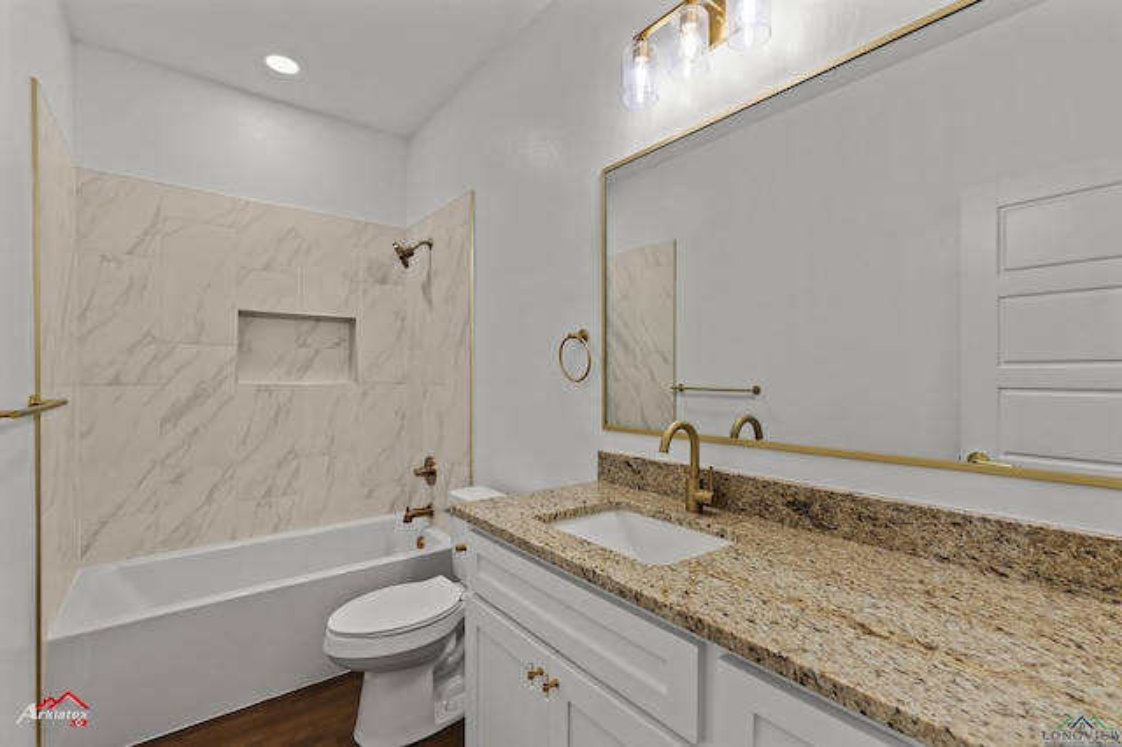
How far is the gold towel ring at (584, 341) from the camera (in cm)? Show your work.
Edges: (572, 332), (578, 382)
Actual size ≈ 17.6 cm
Apparent size = √((578 − 572)² + (382 − 332)²) = 50 px
Focal length ≈ 510 px
Distance from the camera = focal length × actual size / apparent size = 510 × 17.6 / 50 = 179.5 cm
